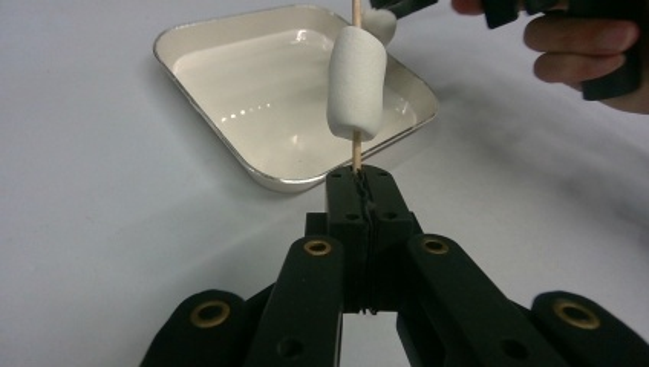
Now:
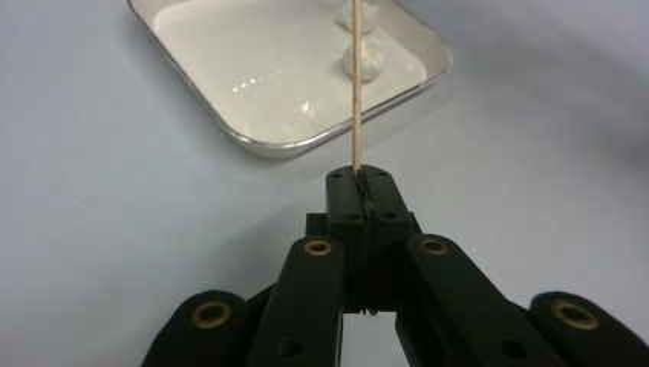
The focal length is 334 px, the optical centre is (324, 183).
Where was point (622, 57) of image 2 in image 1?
[585, 103]
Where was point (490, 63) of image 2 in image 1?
[472, 107]
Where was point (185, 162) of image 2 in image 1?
[207, 195]
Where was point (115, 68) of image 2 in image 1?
[141, 108]
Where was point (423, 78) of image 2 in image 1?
[414, 121]
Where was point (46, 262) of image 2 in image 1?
[85, 285]
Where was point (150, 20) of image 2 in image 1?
[171, 65]
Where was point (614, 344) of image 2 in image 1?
on the gripper
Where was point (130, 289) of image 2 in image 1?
[161, 310]
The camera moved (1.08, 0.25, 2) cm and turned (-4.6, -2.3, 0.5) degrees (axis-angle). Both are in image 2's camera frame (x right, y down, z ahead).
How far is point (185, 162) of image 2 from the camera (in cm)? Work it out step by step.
In image 1: (207, 195)
Lens distortion: small
With the camera's turn undone = (207, 195) rotated by (4.6, 2.3, -0.5) degrees = (222, 169)
Disparity in x = 222 - 185 = 37 px
Pixels from centre = 222 - 324 = -102 px
Depth = (focal length * move right - pixels from centre * move ahead) / disparity = (334 * 1.08 - (-102) * 2) / 37 = (360.72 - (-204)) / 37 = 564.72 / 37 = 15.3 cm
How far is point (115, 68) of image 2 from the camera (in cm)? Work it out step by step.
In image 1: (141, 108)
Lens distortion: small
With the camera's turn undone = (141, 108) rotated by (4.6, 2.3, -0.5) degrees = (154, 83)
Disparity in x = 154 - 115 = 39 px
Pixels from centre = 154 - 324 = -170 px
Depth = (focal length * move right - pixels from centre * move ahead) / disparity = (334 * 1.08 - (-170) * 2) / 39 = (360.72 - (-340)) / 39 = 700.72 / 39 = 18.0 cm
